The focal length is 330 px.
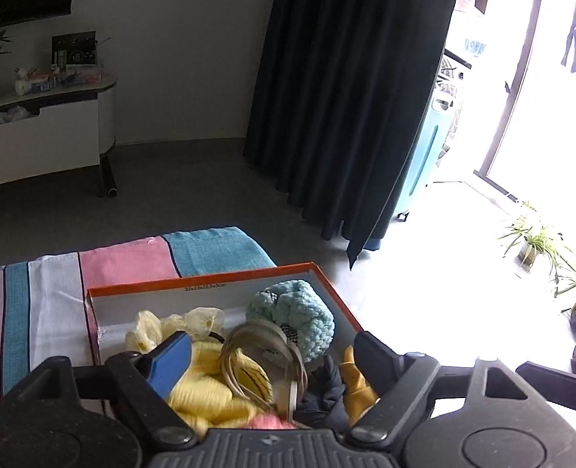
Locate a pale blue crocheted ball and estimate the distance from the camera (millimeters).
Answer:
(296, 313), 266 millimeters

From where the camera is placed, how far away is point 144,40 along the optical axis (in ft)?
3.753

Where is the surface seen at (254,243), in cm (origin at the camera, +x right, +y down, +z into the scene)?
(-4.3, 1.2, 42.1)

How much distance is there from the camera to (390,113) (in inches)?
35.25

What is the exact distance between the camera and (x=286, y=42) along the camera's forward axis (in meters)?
1.228

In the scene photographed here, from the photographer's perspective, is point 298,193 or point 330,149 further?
point 298,193

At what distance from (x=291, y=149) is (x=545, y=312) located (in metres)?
1.416

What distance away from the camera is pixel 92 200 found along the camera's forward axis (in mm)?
1099

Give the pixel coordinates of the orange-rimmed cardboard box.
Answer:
(203, 278)

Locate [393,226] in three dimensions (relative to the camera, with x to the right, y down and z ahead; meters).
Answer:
(0.468, -0.039, 1.418)

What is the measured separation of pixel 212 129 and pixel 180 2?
674mm

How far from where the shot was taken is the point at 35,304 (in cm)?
25.6

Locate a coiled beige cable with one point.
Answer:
(261, 353)

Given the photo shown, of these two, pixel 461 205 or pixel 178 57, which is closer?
pixel 178 57

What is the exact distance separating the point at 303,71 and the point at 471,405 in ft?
4.461

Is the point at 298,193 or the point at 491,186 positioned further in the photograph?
the point at 491,186

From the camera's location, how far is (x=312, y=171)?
1.208m

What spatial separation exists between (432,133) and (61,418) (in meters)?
1.320

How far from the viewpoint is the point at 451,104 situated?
1.157 m

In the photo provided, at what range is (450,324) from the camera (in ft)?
3.289
